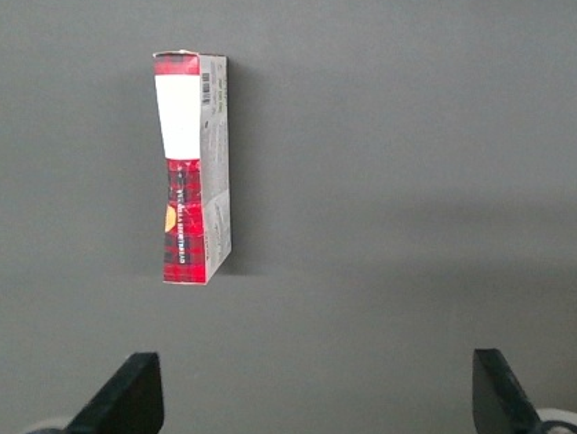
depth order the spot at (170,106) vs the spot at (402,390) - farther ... The spot at (402,390)
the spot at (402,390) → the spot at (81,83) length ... 478 mm
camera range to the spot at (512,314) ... 573 mm
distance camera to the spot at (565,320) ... 568 mm
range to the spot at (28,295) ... 628 mm
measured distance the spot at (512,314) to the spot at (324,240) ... 226 mm
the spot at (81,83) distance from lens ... 556 mm
